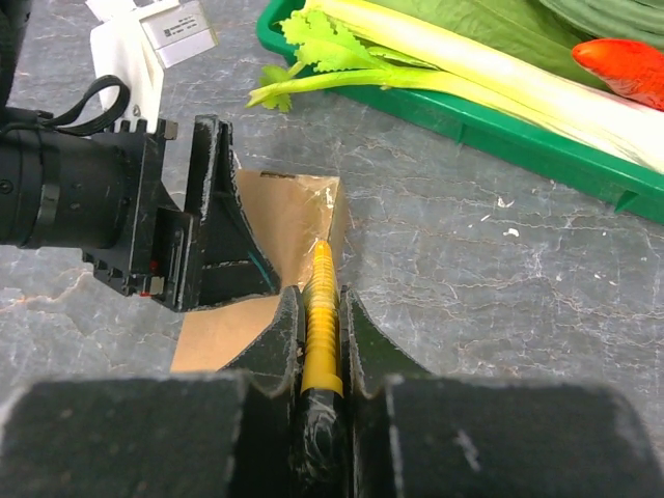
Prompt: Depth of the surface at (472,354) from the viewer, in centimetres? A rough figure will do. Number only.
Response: 29

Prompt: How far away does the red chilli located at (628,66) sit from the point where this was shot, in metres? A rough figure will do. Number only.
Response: 0.22

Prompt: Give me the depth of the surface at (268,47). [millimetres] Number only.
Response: 327

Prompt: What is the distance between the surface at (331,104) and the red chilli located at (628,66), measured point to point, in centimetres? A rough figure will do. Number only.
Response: 22

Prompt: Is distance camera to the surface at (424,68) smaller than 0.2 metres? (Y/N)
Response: N

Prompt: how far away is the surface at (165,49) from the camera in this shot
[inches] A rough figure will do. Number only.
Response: 8

